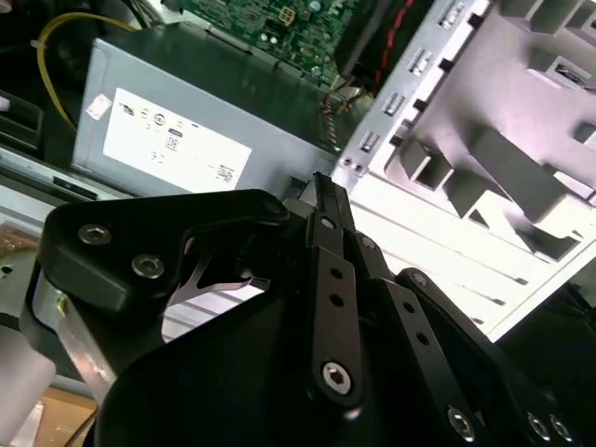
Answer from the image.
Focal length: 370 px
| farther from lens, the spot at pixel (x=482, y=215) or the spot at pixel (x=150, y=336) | The spot at pixel (x=482, y=215). |
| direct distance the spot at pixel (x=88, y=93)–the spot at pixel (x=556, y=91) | 37.3 cm. |
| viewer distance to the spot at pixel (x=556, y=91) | 32.8 cm. |
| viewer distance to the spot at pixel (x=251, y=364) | 7.0 cm. |
